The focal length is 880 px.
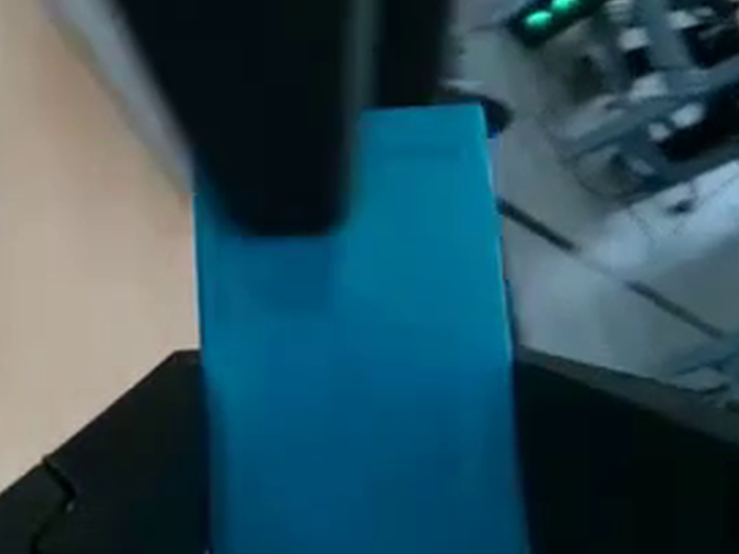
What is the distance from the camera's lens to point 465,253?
0.341 feet

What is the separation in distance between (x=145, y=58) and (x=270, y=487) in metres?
0.05

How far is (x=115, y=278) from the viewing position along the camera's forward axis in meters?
0.43

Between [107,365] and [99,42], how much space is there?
0.18m

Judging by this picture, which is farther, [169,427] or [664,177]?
[664,177]

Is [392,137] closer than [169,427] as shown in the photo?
No

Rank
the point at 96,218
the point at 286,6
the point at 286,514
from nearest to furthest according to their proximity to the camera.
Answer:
the point at 286,6
the point at 286,514
the point at 96,218

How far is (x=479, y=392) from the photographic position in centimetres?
10.1

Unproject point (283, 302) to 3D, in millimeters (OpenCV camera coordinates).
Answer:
(-10, 3, 101)

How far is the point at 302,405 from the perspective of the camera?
0.10 m

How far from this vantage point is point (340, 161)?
0.09 metres

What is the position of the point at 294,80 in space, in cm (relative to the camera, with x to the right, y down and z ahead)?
(-0.7, -1.8, 7.9)

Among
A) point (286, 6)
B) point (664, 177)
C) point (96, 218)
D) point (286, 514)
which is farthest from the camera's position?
point (664, 177)

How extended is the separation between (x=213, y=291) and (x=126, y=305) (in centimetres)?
34.5

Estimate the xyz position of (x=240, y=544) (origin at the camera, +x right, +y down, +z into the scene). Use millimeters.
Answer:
(-14, 29, 95)

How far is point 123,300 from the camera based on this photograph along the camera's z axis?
430mm

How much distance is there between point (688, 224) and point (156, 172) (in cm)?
441.1

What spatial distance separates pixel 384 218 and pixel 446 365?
18 mm

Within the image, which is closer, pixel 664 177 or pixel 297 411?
pixel 297 411

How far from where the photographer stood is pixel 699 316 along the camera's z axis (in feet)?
13.50

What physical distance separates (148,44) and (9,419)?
317 mm

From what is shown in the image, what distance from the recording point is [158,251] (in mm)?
462

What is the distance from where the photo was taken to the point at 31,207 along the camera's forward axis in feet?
1.33
